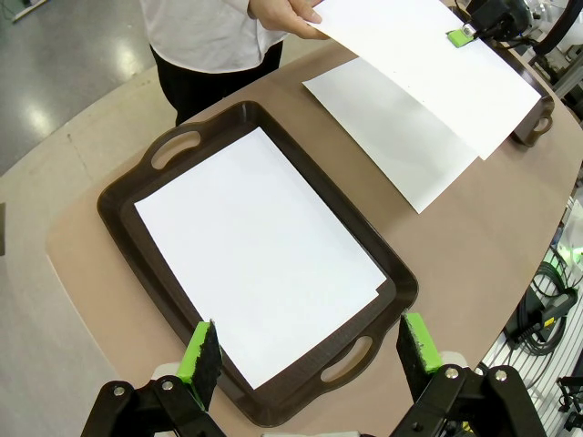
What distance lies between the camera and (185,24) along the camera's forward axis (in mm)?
438

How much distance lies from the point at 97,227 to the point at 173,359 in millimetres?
214

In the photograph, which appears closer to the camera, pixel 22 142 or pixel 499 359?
pixel 499 359

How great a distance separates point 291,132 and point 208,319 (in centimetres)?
30.5

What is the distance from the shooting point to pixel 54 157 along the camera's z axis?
122.8cm

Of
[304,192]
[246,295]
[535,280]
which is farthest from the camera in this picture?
[535,280]

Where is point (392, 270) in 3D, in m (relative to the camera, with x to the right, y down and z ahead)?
(0.137, 0.053, 0.453)

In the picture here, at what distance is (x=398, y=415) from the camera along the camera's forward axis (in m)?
0.41

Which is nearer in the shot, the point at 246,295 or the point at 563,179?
the point at 246,295

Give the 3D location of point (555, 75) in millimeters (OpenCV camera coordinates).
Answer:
(2339, -1433, 2035)

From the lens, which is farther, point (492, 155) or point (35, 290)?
point (35, 290)

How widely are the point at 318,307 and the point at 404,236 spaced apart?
17.3 cm

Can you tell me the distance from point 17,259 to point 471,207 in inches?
64.99

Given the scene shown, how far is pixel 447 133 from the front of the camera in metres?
0.55

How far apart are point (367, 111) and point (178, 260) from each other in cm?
39.3

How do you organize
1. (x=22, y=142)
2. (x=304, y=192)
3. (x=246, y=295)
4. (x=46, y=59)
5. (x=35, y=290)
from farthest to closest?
(x=46, y=59) → (x=22, y=142) → (x=35, y=290) → (x=304, y=192) → (x=246, y=295)

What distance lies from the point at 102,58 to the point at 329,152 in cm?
167.4

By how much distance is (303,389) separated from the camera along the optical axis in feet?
1.30

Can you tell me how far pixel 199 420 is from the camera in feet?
0.25

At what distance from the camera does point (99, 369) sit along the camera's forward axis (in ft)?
3.43

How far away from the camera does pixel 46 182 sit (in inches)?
46.97

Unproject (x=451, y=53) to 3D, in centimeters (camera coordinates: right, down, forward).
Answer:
(20.9, -24.3, 36.0)

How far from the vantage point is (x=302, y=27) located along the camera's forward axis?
0.34m
